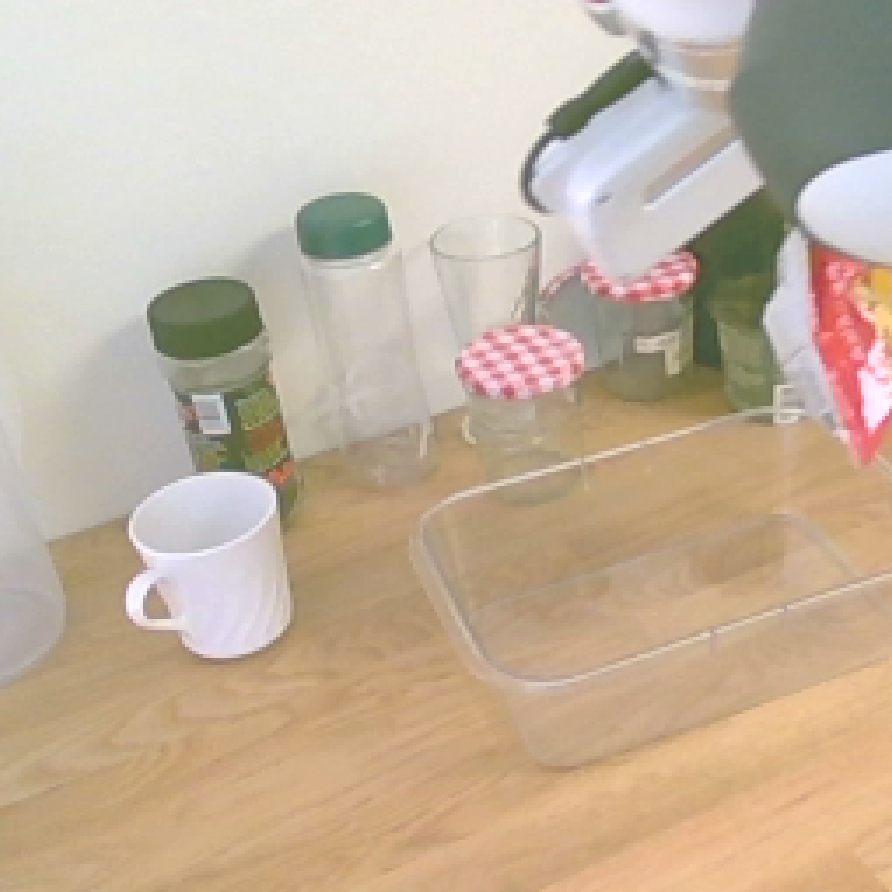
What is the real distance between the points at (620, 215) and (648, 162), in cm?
2.6
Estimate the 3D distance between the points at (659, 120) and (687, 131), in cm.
1.1
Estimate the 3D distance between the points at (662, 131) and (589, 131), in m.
0.028
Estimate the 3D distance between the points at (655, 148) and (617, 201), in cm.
2.6
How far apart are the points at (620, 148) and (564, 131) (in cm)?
2.4
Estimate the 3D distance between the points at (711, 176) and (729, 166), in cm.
0.8
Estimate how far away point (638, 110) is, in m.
0.509
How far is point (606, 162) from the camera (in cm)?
51.2
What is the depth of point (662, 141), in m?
0.510
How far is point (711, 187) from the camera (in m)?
0.552
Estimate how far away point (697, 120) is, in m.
0.510
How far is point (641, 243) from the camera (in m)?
0.559
